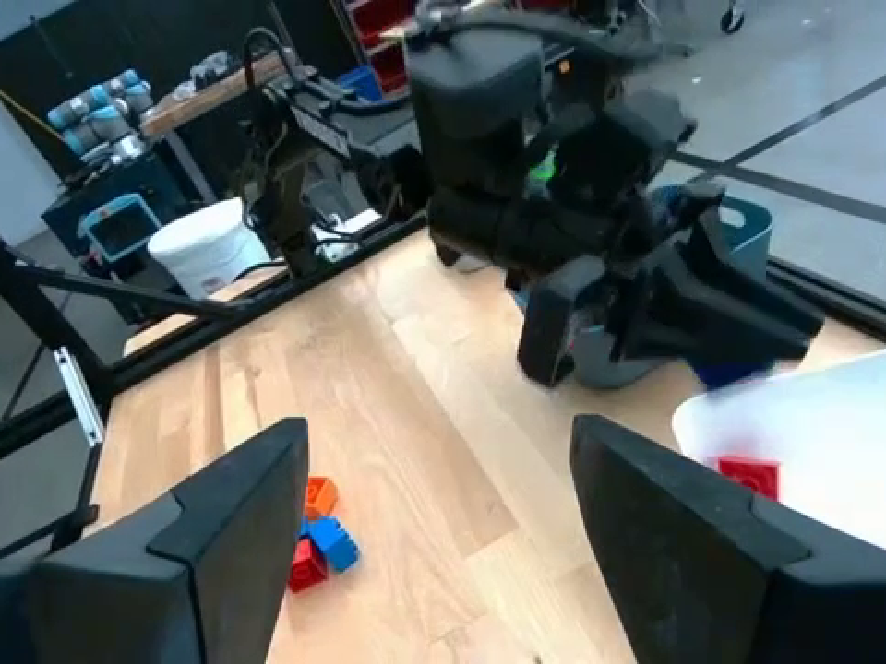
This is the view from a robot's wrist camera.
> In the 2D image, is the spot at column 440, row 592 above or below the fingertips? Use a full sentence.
The spot at column 440, row 592 appears below the fingertips in the 2D image.
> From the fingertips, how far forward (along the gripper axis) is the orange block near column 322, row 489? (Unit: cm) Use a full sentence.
The approach depth from the fingertips to the orange block near column 322, row 489 is about 34.5 cm.
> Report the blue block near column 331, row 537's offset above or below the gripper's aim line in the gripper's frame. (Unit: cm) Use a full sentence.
The up/down move of the end effector in its own frame that lines it up with the blue block near column 331, row 537 is 25.3 cm down.
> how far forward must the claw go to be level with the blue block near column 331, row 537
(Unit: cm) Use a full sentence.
To be level with the blue block near column 331, row 537, the gripper must still advance 28.3 cm.
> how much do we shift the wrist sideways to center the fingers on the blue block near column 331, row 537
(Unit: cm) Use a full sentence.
The left/right gap between the gripper fingers and the blue block near column 331, row 537 measures 5.3 cm left.
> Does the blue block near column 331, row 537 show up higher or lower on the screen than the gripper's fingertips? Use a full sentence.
In the image, the blue block near column 331, row 537 appears lower than the gripper's fingertips.
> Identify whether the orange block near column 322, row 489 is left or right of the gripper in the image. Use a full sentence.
Relative to the end effector, the orange block near column 322, row 489 falls on the left.
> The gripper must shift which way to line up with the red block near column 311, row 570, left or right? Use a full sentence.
Relative to the end effector, the red block near column 311, row 570 falls on the left.
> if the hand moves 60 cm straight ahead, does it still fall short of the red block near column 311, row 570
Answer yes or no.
no
